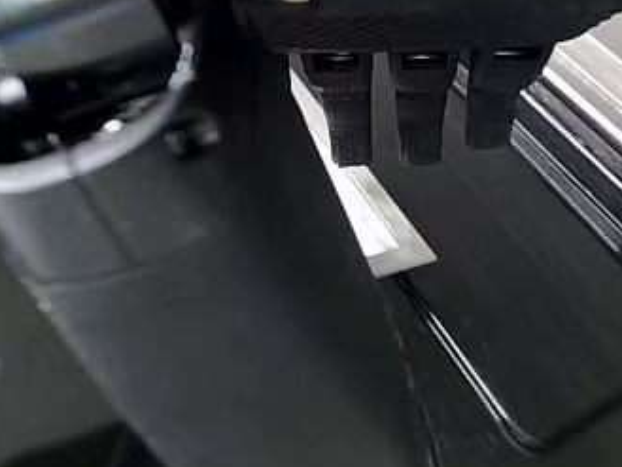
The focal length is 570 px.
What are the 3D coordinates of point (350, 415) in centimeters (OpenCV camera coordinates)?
(0.5, 2.2, 6.8)

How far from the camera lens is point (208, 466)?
67mm

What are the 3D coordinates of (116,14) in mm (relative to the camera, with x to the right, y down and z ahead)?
(-16, -18, 50)

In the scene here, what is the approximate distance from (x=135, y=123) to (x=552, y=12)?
0.04 m

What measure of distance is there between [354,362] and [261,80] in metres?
0.03

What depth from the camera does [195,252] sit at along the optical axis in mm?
52

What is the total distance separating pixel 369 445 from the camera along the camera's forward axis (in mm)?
71

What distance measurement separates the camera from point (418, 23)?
62mm

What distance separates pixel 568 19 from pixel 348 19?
25 mm

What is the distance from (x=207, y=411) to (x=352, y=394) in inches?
0.65

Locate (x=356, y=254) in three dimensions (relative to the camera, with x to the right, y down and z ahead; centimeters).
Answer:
(0.6, 0.3, 7.1)

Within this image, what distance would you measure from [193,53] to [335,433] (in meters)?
0.04

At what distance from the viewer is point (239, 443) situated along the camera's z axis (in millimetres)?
64

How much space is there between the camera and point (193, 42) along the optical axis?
51 millimetres

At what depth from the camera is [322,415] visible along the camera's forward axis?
0.07 m

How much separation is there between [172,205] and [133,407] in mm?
25

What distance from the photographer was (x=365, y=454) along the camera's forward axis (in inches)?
2.82

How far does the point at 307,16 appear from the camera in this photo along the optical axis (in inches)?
2.42
